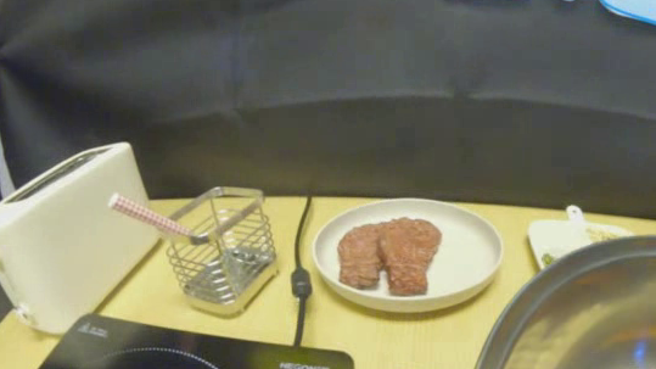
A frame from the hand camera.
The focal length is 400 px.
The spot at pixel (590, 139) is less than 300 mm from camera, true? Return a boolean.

false

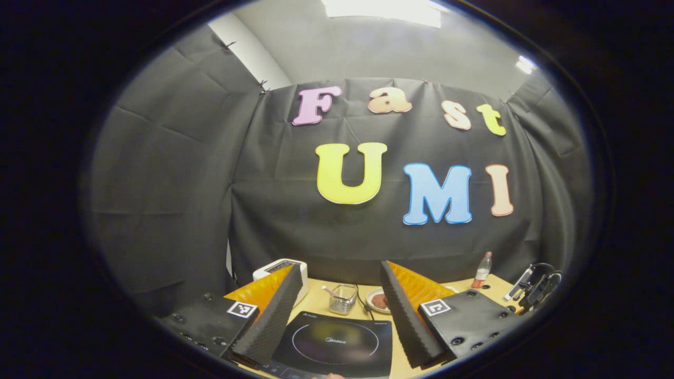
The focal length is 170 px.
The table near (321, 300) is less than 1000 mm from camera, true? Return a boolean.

true

